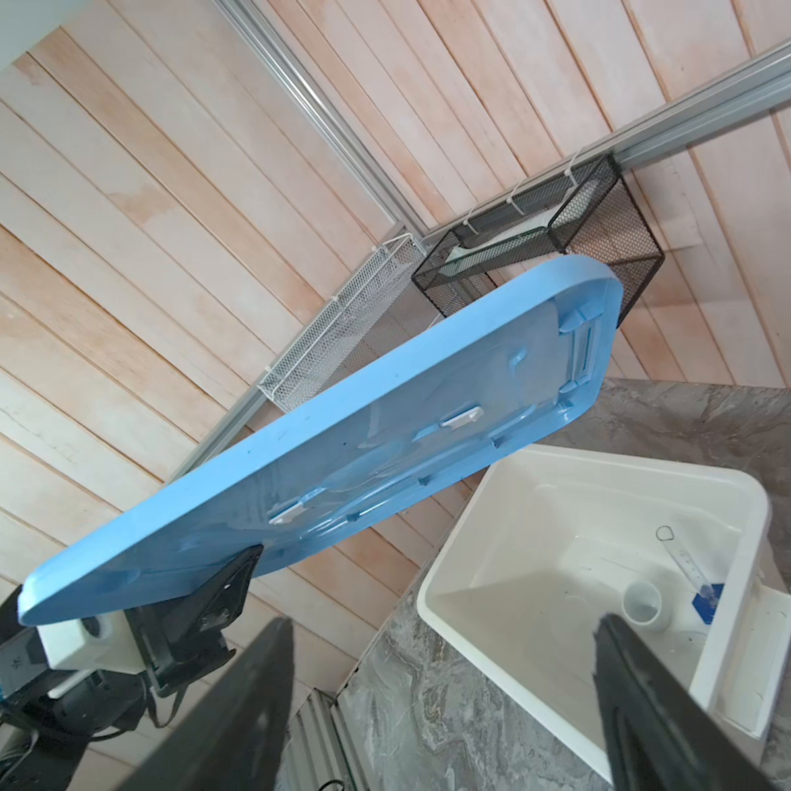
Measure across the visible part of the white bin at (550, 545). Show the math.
Real size ≈ 35.9 cm
Edges: (419, 592), (790, 640)
Apparent size = √((790 - 419)² + (640 - 592)²) = 374 px
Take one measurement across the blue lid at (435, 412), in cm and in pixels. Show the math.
Real size ≈ 33.2 cm
Edges: (99, 614), (619, 303)
Apparent size = √((619 - 99)² + (614 - 303)²) = 606 px
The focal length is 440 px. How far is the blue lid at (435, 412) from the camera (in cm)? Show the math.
Depth = focal length × real size / apparent size = 440 × 33.2 / 606 = 24.1 cm
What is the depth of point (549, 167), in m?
0.566
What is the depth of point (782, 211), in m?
0.428
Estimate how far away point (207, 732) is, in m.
0.062
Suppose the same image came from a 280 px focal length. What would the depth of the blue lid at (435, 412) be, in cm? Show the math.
Depth = focal length × real size / apparent size = 280 × 33.2 / 606 = 15.3 cm
